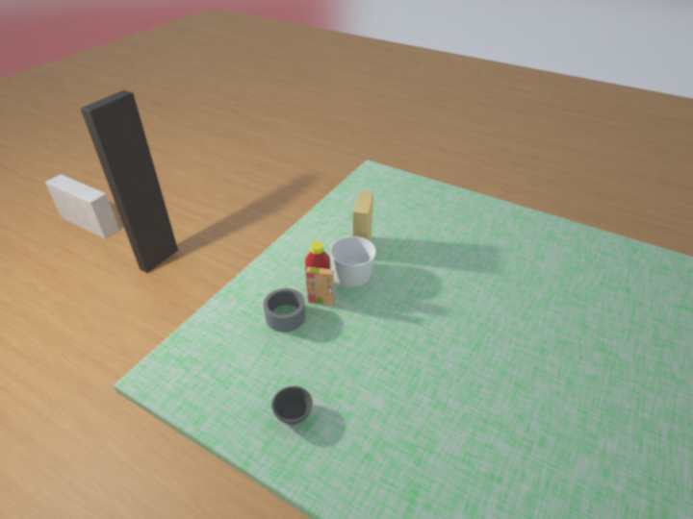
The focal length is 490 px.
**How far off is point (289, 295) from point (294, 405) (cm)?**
about 27.6 cm

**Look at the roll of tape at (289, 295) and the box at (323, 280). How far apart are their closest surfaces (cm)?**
about 2.0 cm

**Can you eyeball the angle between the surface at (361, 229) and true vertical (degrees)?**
about 0 degrees

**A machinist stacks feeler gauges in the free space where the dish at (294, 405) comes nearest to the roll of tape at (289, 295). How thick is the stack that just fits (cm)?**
about 16.8 cm

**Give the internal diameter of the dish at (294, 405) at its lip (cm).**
about 7.0 cm

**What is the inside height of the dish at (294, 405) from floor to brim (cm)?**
about 3.2 cm

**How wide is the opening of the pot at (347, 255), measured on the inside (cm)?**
about 10.8 cm

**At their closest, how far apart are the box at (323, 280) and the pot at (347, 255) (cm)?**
about 4.9 cm

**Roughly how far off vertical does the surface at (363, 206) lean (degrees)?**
about 89 degrees

